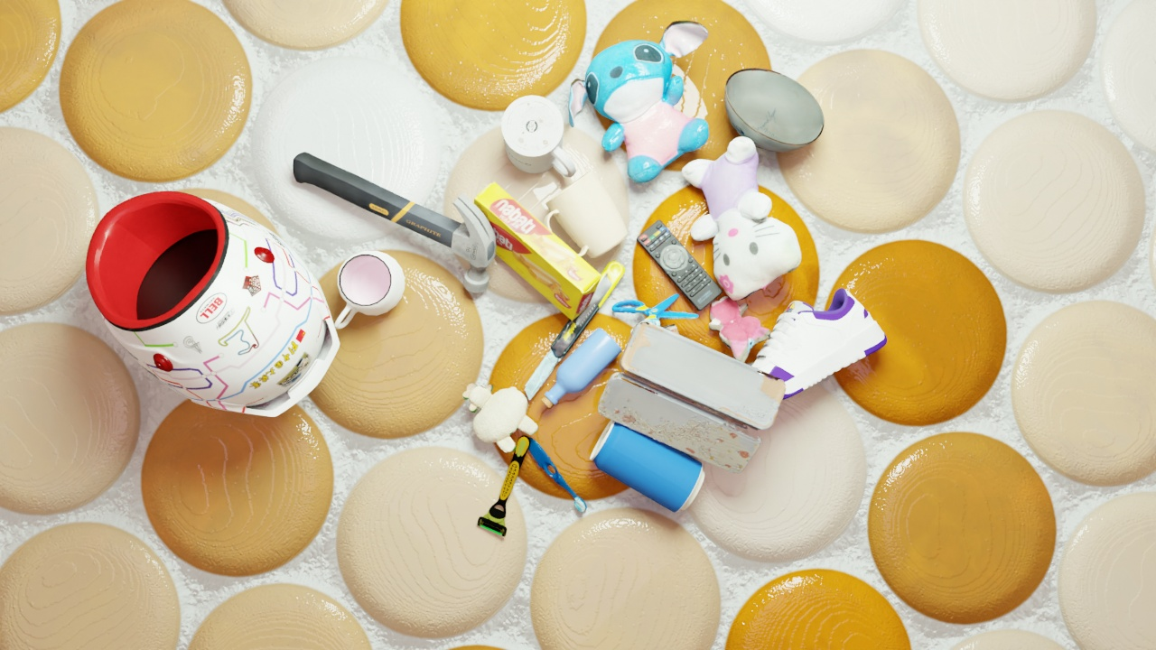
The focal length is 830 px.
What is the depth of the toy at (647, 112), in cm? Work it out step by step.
Edge pixels: (638, 39), (638, 183)
Physical size across the line of sight ≈ 20.0 cm
Size in the image = 183 − 39 = 144 px
Distance from the camera = focal length × physical size ÷ size in the image = 830 × 20.0 ÷ 144 = 115.3 cm
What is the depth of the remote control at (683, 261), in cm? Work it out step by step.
Edge pixels: (646, 229), (712, 302)
Physical size across the line of sight ≈ 14.1 cm
Size in the image = √((712 − 646)² + (302 − 229)²) = 98 px
Distance from the camera = focal length × physical size ÷ size in the image = 830 × 14.1 ÷ 98 = 119.4 cm
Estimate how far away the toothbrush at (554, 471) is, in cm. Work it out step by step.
Edge pixels: (528, 440), (585, 512)
Physical size across the line of sight ≈ 13.0 cm
Size in the image = √((585 − 528)² + (512 − 440)²) = 92 px
Distance from the camera = focal length × physical size ÷ size in the image = 830 × 13.0 ÷ 92 = 117.3 cm
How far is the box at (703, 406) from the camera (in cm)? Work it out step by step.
Edge pixels: (621, 356), (772, 424)
Physical size across the line of sight ≈ 21.9 cm
Size in the image = √((772 − 621)² + (424 − 356)²) = 166 px
Distance from the camera = focal length × physical size ÷ size in the image = 830 × 21.9 ÷ 166 = 109.5 cm
